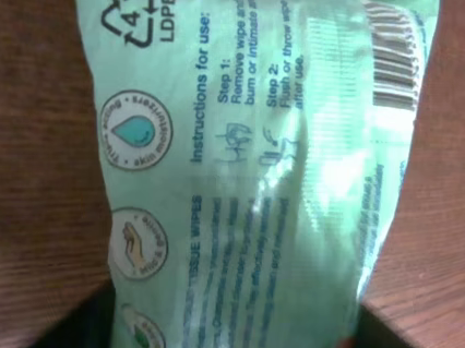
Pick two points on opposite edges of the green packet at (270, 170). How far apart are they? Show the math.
Real span ≈ 6.0 cm
Edge pixels: (103, 170), (404, 170)
Span in pixels = 404 - 103 = 301 px
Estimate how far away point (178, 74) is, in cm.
6.2
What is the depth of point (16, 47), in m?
0.072
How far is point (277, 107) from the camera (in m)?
0.065
